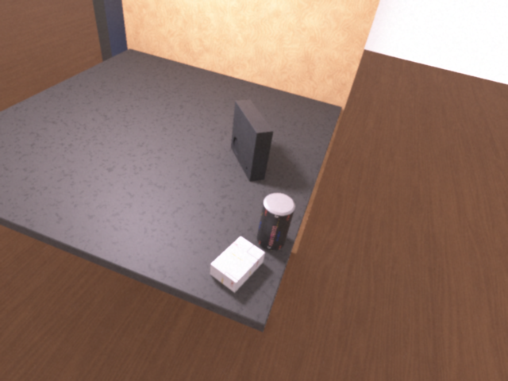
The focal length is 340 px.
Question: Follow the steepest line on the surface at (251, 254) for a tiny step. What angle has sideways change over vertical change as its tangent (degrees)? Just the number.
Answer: 90

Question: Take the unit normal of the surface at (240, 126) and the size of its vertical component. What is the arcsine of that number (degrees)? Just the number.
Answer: 0

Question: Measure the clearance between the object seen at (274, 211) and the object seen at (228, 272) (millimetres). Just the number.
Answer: 30

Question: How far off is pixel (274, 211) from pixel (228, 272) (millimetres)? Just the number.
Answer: 150

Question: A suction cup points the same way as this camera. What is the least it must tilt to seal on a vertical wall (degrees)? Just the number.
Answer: 41

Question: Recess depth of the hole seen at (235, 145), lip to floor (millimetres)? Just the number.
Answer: 5

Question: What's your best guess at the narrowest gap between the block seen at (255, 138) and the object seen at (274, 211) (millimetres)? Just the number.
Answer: 175

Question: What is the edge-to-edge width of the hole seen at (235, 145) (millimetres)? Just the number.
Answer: 52

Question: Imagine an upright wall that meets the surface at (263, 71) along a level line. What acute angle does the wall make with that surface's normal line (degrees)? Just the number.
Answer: 90

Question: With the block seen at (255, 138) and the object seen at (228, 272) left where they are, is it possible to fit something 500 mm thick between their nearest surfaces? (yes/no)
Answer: no

